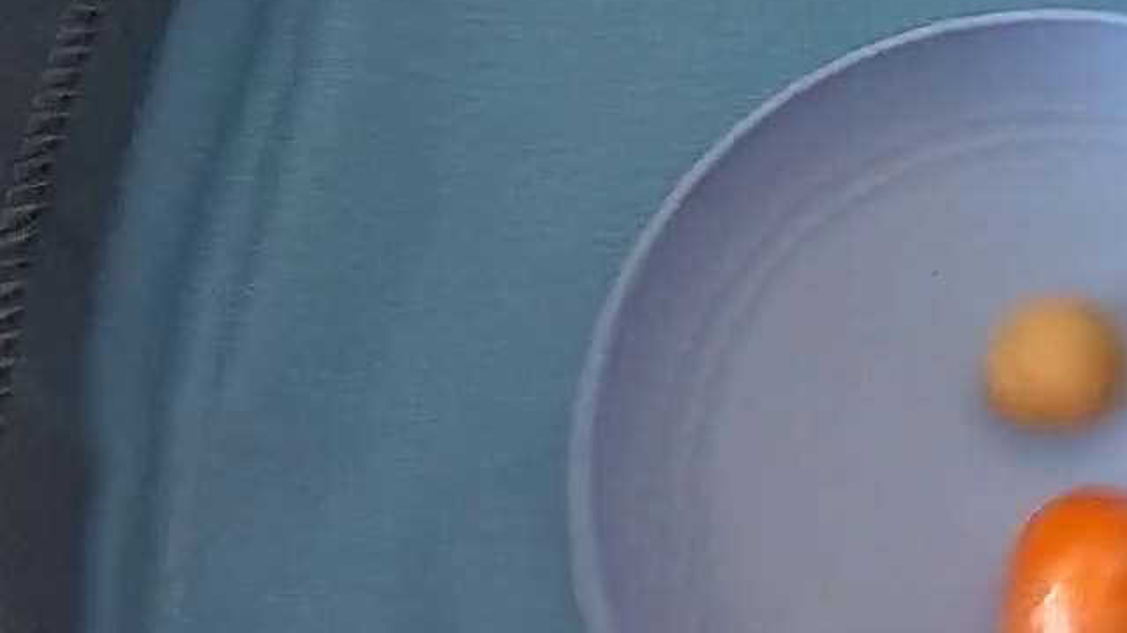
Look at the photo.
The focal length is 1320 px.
Grasp planning: width of the small pale round fruit at (1059, 348)? I need it in centimeters.
Answer:
2.8
What's the as-the-crow-flies distance from the plate at (805, 499) to the plastic-wrapped orange fruit at (1099, 579)? I need it in centimeters.
Answer:
5.9
Camera-to-plate at (805, 499) range? I need it in centimeters.
Answer:
25.1
